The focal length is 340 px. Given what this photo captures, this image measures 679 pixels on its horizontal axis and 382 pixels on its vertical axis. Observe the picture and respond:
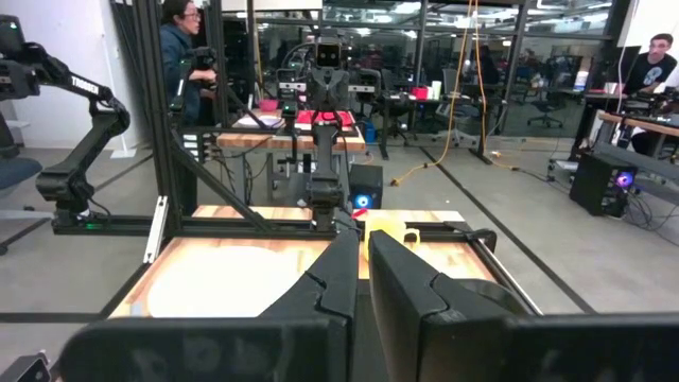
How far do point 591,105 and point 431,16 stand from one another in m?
1.929

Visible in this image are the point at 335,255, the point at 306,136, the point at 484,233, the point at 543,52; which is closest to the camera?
the point at 335,255

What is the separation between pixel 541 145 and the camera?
4461mm

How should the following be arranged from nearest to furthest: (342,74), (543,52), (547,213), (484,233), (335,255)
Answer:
(335,255) → (342,74) → (484,233) → (547,213) → (543,52)

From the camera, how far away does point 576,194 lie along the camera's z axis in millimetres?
3089

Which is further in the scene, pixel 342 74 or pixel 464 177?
pixel 464 177

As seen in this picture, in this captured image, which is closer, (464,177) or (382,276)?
(382,276)

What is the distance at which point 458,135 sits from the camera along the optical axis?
14.349ft

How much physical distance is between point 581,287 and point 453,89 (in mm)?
2733

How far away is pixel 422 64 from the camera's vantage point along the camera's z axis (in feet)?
13.452

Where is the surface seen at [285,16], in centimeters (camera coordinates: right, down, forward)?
(-59.6, -196.3, 388.5)

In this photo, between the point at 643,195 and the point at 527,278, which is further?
the point at 643,195

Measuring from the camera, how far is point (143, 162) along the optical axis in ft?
12.626

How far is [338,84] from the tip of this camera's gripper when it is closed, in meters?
0.498

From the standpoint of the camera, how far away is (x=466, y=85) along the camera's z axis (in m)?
4.120

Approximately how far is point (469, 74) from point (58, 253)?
166.73 inches

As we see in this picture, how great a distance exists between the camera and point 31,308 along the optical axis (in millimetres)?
1711

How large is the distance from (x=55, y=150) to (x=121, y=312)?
406.7cm

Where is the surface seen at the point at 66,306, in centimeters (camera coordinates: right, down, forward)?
(-138.5, 59.2, 173.5)

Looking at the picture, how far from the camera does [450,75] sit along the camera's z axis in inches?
158.95

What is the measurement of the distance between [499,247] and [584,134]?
207.8 centimetres

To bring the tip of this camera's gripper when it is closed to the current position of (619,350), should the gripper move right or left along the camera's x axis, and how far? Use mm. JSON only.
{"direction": "right", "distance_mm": 19}

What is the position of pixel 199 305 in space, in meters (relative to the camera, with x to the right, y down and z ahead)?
(-0.248, 0.206, 0.613)

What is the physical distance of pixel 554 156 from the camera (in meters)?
4.170

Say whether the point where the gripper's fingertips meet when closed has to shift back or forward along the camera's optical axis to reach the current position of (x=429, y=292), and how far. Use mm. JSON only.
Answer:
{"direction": "back", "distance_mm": 42}

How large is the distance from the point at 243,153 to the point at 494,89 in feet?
11.551

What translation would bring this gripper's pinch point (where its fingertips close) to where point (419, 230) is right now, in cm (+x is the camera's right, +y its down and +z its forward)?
(19.4, 8.5, 76.3)
